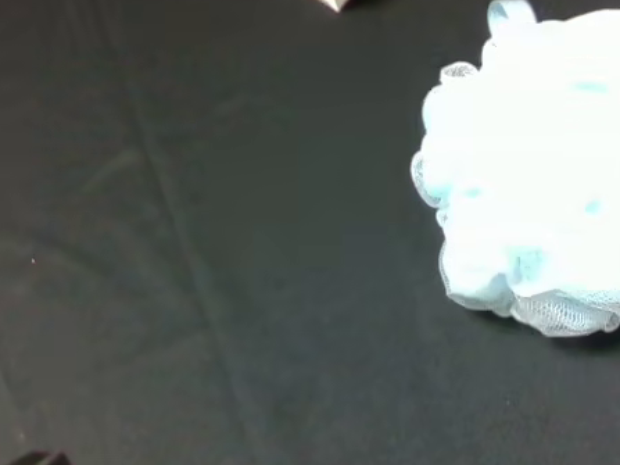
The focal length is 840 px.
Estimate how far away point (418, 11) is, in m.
0.468
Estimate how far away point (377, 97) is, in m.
0.452
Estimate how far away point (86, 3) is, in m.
0.479
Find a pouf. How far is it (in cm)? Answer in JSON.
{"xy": [579, 174], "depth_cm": 32.9}
